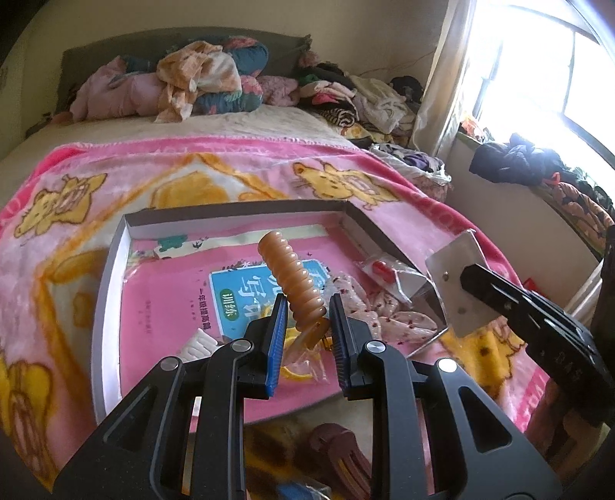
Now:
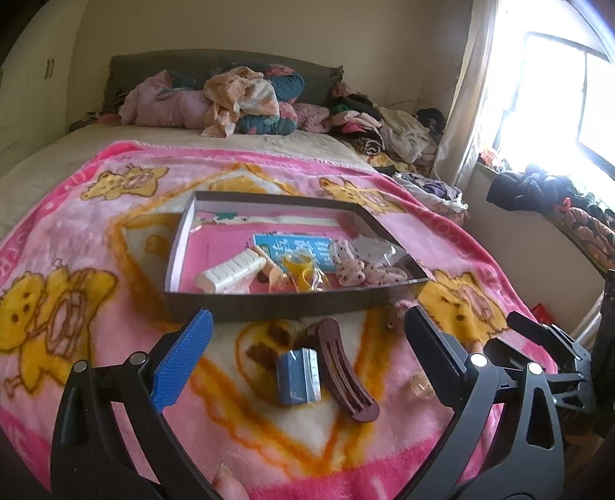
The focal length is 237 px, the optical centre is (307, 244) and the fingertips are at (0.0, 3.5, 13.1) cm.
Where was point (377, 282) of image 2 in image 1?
[397, 341]
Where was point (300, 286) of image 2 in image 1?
[292, 380]
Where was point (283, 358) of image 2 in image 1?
[286, 494]
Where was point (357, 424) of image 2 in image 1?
out of view
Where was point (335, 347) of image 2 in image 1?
[350, 456]
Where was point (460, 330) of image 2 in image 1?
[486, 370]
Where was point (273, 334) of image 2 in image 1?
[262, 449]
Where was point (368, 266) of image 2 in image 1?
[383, 317]
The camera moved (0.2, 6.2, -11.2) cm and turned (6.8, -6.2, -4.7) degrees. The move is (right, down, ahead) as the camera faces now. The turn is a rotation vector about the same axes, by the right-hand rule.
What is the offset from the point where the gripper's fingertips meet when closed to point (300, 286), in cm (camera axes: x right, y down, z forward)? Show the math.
Match in image 1: (292, 380)
Lens distortion: noticeable, but triangulation still works here
With the camera's turn undone = (292, 380) rotated by (-6.8, 6.2, 4.7) degrees = (304, 419)
Parallax in y = 419 − 286 = 133 px
Pixels from centre = 419 − 244 = 175 px
Depth = (focal length × move down − pixels from centre × move ahead) / parallax = (237 × 6.2 − 175 × (-11.2)) / 133 = (1469.4 − (-1960)) / 133 = 3429.4 / 133 = 25.8 cm
Right of the camera = (x − centre x) × depth / focal length = (300 − 307) × 25.8 / 237 = -0.8 cm
Down from the camera = (y − centre y) × depth / focal length = (286 − 244) × 25.8 / 237 = 4.6 cm
From the fingertips = (right, down, depth) − fingertips = (-0.8, 4.6, 25.8) − (0.0, 3.5, 13.1) = (-0.8, 1.1, 12.7) cm
Would the fingertips close on that exact spot? no
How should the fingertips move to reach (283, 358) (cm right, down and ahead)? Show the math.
Match in image 1: (286, 494)
Lens distortion: too large to triangulate
Depth by eye ≈ 16.8 cm
Right of the camera ≈ -1.9 cm
Down from the camera ≈ 8.8 cm
From the fingertips = (right, down, depth) − fingertips = (-1.9, 8.8, 16.8) − (0.0, 3.5, 13.1) = (-1.9, 5.3, 3.7) cm
Would the fingertips close on that exact spot? no
